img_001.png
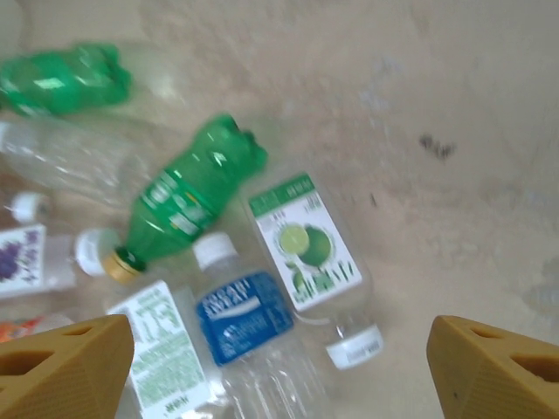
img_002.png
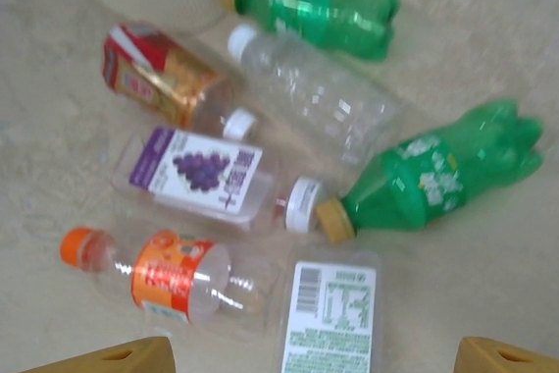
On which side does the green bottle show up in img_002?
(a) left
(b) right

(b) right

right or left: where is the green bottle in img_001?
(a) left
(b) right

(a) left

